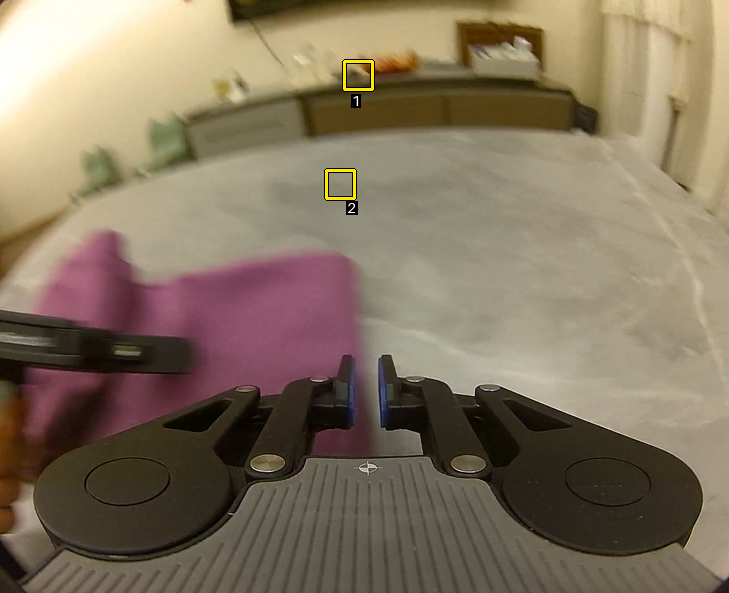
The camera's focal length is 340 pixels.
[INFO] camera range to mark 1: 1.25 metres
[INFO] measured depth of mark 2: 0.44 metres
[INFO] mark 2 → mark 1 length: 1.16 metres
